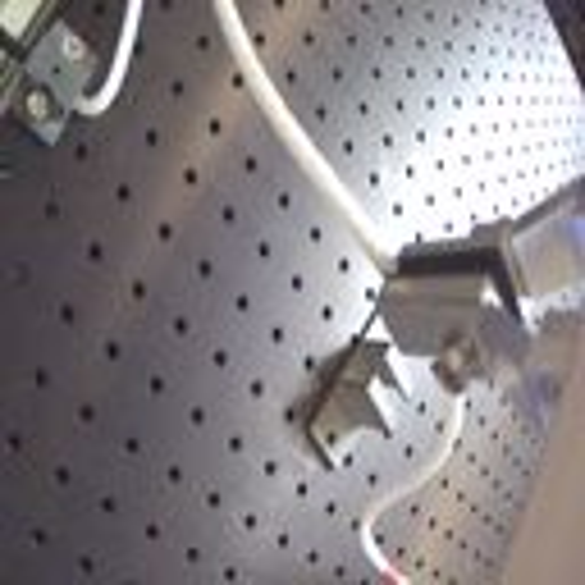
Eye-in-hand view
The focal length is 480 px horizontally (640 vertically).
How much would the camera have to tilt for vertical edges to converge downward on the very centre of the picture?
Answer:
34 deg
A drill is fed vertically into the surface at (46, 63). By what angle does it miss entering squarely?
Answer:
4 deg
